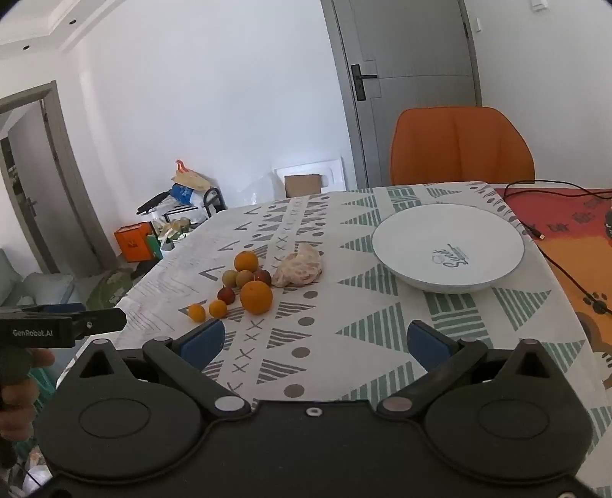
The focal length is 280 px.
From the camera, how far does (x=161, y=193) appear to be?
2.065m

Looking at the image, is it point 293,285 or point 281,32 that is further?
point 281,32

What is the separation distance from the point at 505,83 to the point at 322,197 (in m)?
1.263

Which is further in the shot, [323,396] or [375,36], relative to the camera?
[375,36]

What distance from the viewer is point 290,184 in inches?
73.72

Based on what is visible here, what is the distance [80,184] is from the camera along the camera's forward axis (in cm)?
196.9

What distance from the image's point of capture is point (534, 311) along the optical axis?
24.4 centimetres

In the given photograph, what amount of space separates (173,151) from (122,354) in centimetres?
226.4

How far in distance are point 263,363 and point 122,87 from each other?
2.521 meters

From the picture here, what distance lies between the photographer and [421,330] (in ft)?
0.371

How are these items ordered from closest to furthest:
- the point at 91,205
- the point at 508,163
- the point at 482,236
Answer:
1. the point at 482,236
2. the point at 508,163
3. the point at 91,205

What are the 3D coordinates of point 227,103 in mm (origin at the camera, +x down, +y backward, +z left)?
(-1015, -1678, 587)

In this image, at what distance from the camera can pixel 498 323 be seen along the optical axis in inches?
9.82

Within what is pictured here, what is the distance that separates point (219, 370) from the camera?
10.90 inches

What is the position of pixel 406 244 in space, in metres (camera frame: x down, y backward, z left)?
(-0.012, -0.390, -0.129)

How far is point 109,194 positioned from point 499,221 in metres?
2.989

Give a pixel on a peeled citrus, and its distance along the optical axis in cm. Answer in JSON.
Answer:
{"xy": [298, 265], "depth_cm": 38.0}

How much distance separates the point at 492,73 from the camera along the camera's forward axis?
1110 mm

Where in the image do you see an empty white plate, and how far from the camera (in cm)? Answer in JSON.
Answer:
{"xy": [448, 246], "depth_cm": 38.0}

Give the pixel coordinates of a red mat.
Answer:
(566, 222)
